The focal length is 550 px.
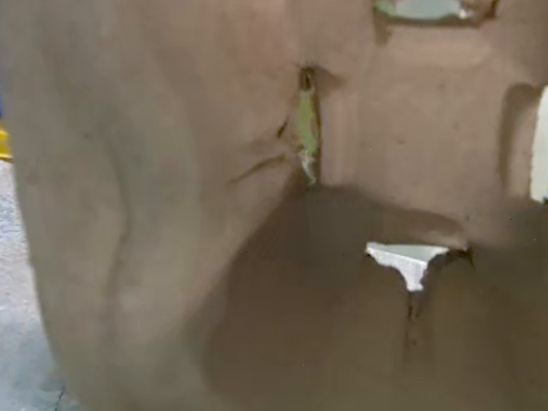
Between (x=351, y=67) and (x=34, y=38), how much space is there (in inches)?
1.94

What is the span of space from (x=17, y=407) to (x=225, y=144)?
1.265ft

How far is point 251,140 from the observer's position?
93mm

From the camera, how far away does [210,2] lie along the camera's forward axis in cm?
7.8

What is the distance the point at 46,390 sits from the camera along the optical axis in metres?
0.419

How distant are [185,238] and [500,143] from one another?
5.8 cm

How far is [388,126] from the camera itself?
10.3 centimetres

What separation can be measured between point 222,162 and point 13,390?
1.250 ft

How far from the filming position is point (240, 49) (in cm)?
8.5

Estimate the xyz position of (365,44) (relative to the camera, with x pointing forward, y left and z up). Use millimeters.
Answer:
(96, -16, 26)

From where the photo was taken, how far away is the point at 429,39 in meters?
0.093

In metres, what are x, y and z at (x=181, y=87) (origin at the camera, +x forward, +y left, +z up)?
(0.079, 0.011, 0.015)

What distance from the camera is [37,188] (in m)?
0.078

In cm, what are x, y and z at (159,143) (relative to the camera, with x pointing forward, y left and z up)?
(7.7, 1.4, 0.7)

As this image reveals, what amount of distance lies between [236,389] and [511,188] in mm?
60

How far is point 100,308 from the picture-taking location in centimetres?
8.3

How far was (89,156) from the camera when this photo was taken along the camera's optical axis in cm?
7.6
